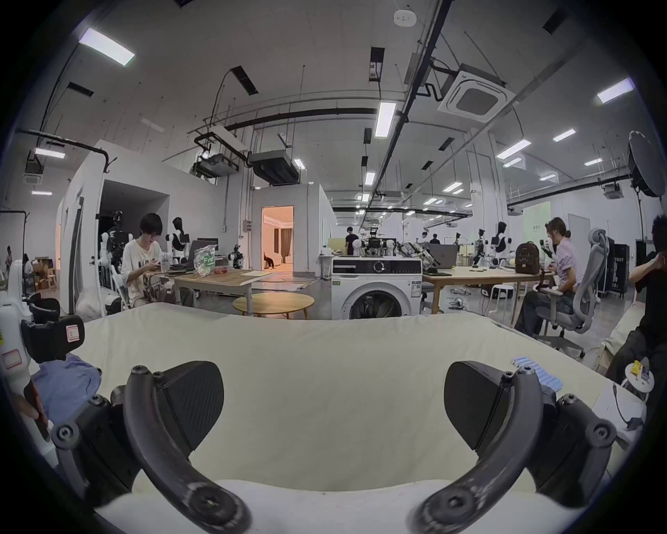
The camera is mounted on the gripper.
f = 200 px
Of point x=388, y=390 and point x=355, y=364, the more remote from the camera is point x=355, y=364.
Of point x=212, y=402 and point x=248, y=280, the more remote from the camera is point x=248, y=280.
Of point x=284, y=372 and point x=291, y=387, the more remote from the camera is point x=284, y=372.
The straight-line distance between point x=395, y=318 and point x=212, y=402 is 94.2 centimeters.
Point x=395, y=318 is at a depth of 91.9 centimeters.
